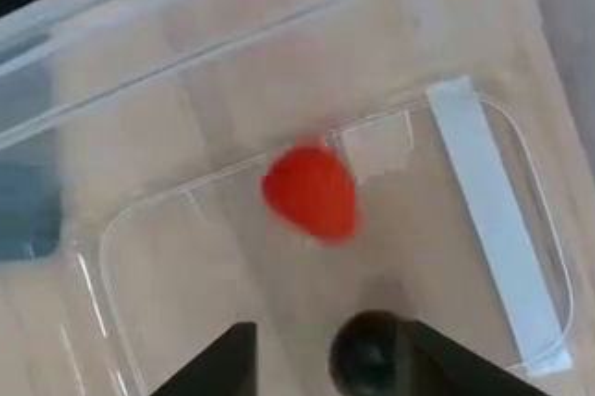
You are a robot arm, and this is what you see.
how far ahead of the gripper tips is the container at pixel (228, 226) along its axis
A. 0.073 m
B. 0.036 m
A
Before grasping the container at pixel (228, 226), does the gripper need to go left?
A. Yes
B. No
A
